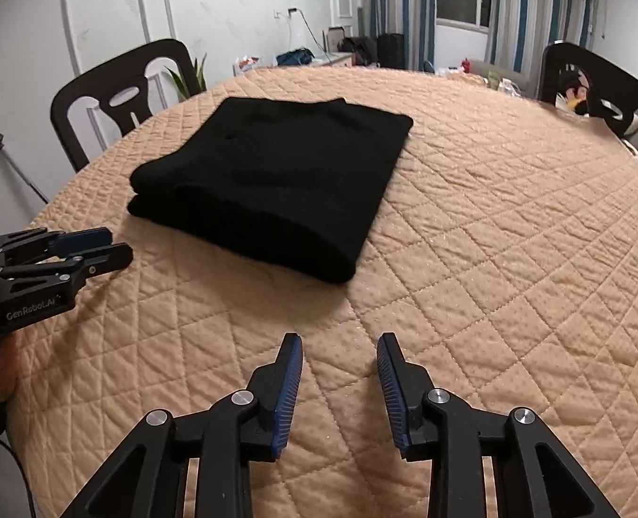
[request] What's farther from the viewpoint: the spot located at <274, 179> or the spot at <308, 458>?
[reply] spot located at <274, 179>
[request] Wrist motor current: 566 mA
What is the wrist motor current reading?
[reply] 566 mA
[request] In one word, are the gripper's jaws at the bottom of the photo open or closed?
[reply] Open
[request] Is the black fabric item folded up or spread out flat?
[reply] Folded up
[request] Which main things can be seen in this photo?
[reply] A black cloth on a table with a quilted cover, two dark chairs, a plant, striped curtains and black gripper jaws.
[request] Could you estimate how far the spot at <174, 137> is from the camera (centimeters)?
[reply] 35
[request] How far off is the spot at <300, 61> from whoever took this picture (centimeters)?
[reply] 194
